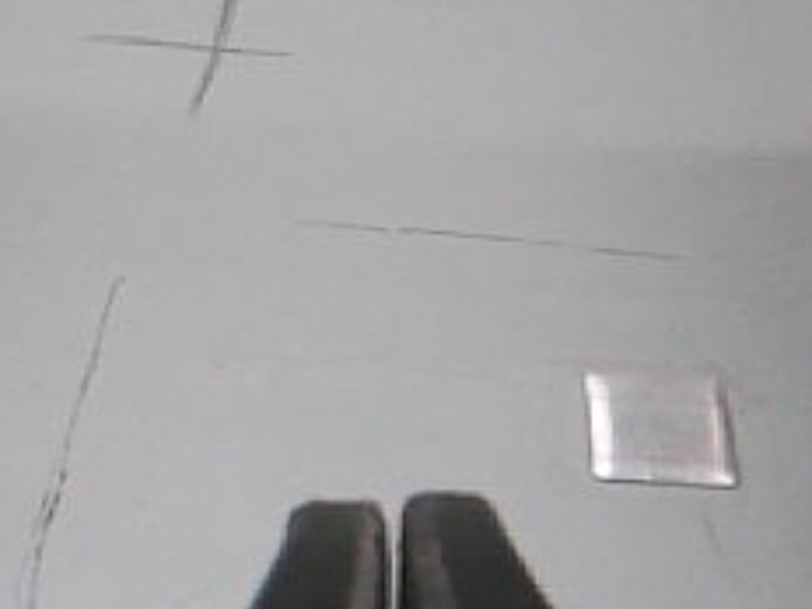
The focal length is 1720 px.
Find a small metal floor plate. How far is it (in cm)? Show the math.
Location: (659, 425)
Edge pixels: (589, 428), (729, 428)
Apparent size = 729 − 589 = 140 px
True size ≈ 11.6 cm
Depth = focal length × true size / apparent size = 1720 × 11.6 / 140 = 142.5 cm
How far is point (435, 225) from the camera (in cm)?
163.1
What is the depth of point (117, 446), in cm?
138.7
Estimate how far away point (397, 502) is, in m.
1.345
